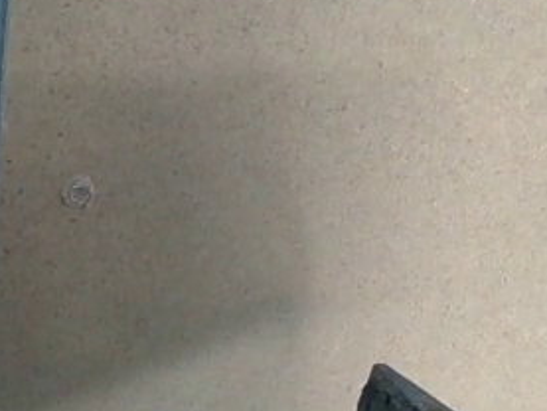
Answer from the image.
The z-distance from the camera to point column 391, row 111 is 0.17 m.
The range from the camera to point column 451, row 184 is 0.18 m.
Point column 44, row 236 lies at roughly 0.14 m from the camera.
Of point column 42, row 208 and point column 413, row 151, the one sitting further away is point column 413, row 151.
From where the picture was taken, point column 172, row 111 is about 0.15 m away.
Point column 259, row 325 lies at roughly 0.17 m from the camera.
